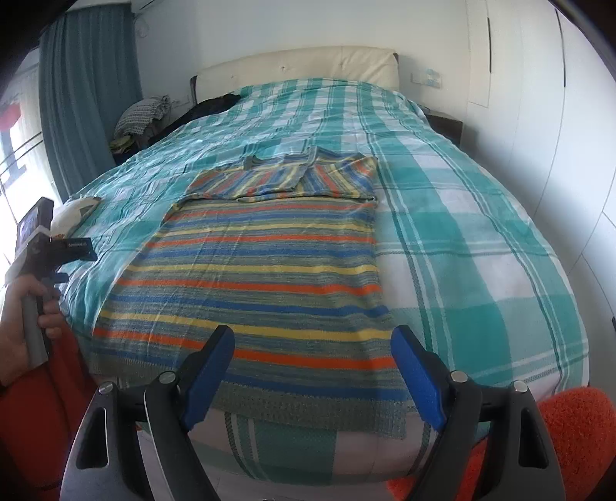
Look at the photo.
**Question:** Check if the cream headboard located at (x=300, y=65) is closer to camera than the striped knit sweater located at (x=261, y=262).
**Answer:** no

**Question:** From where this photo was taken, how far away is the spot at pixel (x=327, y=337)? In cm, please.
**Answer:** about 20.0 cm

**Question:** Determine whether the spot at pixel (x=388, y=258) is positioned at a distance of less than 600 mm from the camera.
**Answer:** yes

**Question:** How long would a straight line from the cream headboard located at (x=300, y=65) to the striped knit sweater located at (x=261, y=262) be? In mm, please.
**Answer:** about 1719 mm

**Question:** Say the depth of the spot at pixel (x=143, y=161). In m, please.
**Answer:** about 0.867 m

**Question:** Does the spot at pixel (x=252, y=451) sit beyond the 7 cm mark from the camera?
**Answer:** yes

